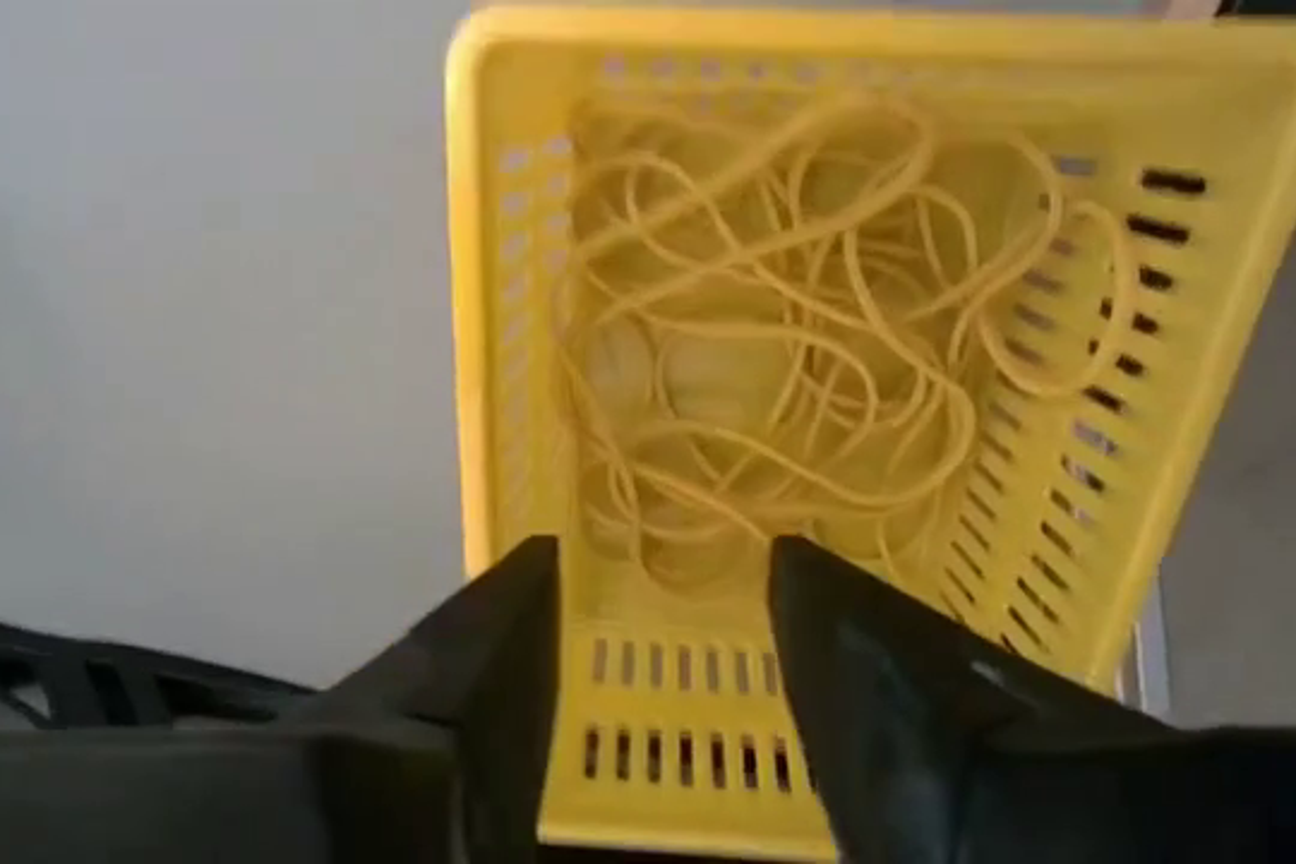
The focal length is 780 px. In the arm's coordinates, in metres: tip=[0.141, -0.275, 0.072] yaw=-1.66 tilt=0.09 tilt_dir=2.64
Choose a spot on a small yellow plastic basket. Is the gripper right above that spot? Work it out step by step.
Small yellow plastic basket: pixel (514, 361)
Going straight down, the gripper lands at: (649, 396)
Error right in the image ≈ -0.024 m
Error up in the image ≈ 0.021 m
Image right, in the arm's axes = (cos(yaw), sin(yaw)) = (cos(-1.66), sin(-1.66)) = (-0.089, -0.996)
Image up, in the arm's axes = (-sin(yaw), cos(yaw)) = (0.996, -0.089)
Move = error right * image right + error up * image up = -0.024 * (-0.089, -0.996) + 0.021 * (0.996, -0.089) = (0.023, 0.022) m
Target = tip + move = (0.141, -0.275) + (0.023, 0.022) = (0.164, -0.253) m
Distance to move = sqrt(0.023^2 + 0.022^2) = 0.032 m
Lined up (within 0.02 m)? 0.032 >= 0.02, so no
